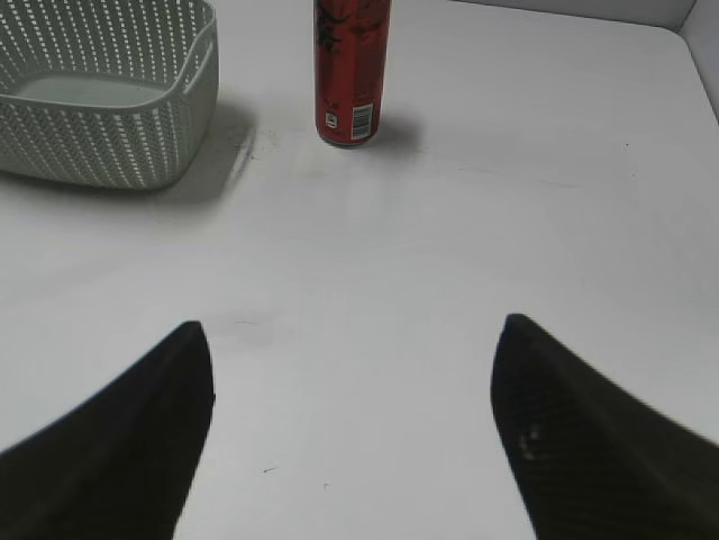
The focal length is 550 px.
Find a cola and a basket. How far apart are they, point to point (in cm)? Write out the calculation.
Cola: at (354, 69), depth: about 40.4 cm
Basket: at (112, 97), depth: about 48.7 cm
Difference across the image: about 21.3 cm
Depth difference = 48.7 - 40.4 = 8.3 cm
Distance = sqrt(difference across the image^2 + depth difference^2) = sqrt(21.3^2 + 8.3^2) = 22.9 cm
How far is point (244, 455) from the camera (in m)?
0.300
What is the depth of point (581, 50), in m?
0.572
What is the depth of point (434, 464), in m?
0.302
